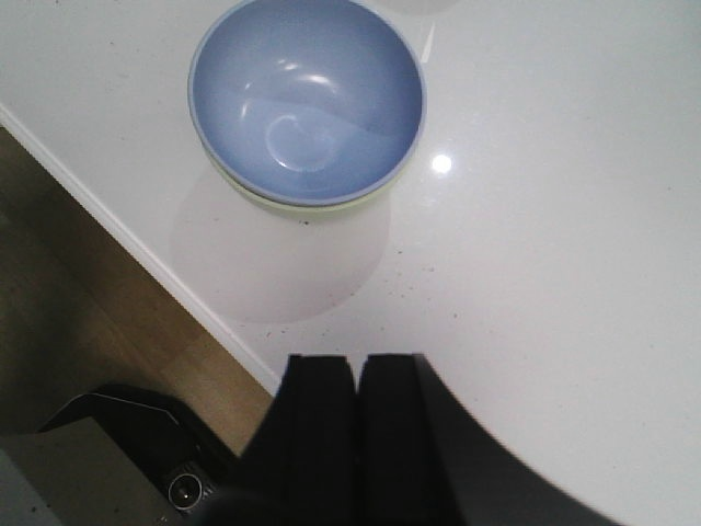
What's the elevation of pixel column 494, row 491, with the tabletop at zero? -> Approx. 24.9 cm
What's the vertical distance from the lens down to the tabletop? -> Approx. 32.8 cm
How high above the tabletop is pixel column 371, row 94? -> Approx. 3.8 cm
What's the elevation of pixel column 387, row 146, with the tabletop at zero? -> Approx. 4.2 cm
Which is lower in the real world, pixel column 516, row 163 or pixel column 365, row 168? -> Pixel column 516, row 163
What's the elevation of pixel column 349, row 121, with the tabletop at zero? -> Approx. 2.3 cm
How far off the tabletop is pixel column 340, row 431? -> Approx. 23.6 cm
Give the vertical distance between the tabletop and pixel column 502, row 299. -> Approx. 0.0 cm
